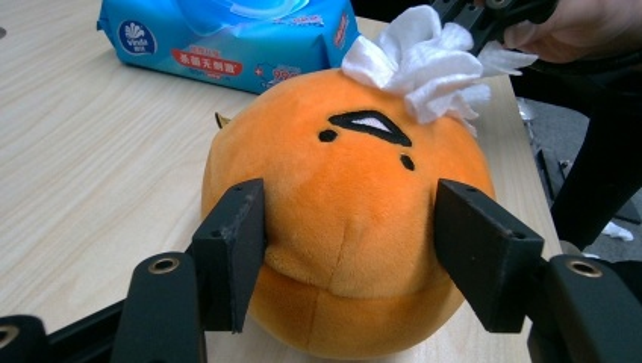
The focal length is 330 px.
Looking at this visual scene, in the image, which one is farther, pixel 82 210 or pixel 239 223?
pixel 82 210

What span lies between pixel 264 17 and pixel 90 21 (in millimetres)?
227

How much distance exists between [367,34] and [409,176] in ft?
1.163

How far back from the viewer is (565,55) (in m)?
0.221

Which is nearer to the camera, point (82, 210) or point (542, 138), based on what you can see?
point (82, 210)

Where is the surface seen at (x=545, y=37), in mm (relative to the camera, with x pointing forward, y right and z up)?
(210, 145, 93)

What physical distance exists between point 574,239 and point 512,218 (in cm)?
47.3

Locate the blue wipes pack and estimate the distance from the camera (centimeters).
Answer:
[227,38], 25.0 centimeters

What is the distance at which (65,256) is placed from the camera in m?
0.169

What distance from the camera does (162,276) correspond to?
6.2 centimetres

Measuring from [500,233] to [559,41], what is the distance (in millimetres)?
208

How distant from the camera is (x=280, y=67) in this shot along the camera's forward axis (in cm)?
25.8

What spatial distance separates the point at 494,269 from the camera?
0.071m

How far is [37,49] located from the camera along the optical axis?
0.302 metres

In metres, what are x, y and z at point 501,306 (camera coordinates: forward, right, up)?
(0.071, 0.039, -0.027)

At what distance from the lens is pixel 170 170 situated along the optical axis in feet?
0.713

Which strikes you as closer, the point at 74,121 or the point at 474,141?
the point at 474,141

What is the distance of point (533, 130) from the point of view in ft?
4.771
